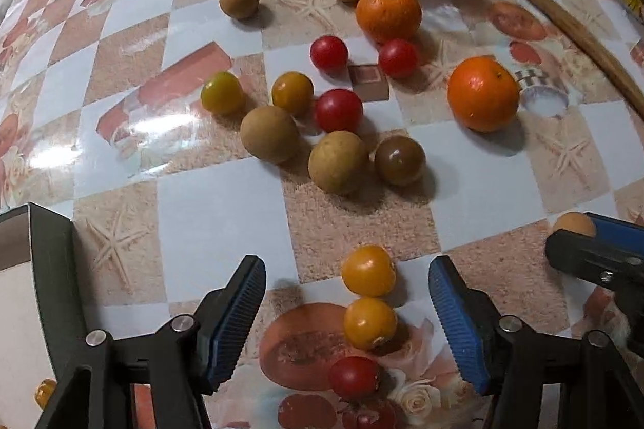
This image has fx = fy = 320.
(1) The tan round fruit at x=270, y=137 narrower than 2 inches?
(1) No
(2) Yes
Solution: (2)
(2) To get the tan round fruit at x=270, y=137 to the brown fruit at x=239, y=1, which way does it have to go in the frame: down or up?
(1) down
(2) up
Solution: (2)
